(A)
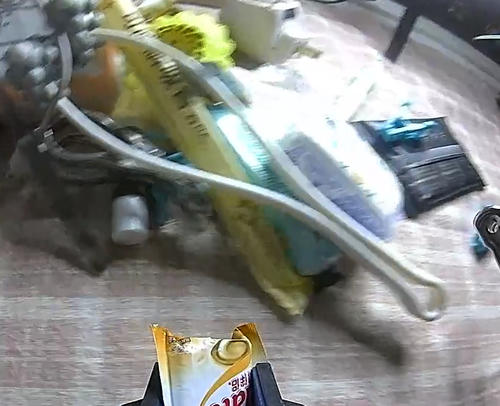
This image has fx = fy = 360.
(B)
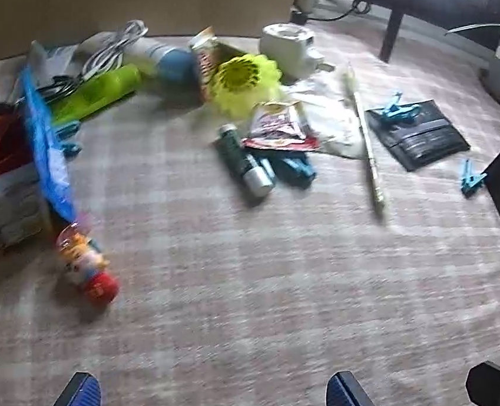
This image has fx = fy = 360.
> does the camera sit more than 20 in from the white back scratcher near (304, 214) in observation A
no
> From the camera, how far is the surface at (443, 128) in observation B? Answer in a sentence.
I'd estimate 15.1 in.
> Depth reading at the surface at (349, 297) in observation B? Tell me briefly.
Around 9.6 in.
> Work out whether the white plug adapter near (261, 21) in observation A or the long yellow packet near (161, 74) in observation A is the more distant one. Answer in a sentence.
The white plug adapter is more distant.
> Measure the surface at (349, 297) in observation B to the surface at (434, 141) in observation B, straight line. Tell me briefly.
About 8.8 in.
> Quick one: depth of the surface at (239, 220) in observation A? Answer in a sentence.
That's 6.7 in.
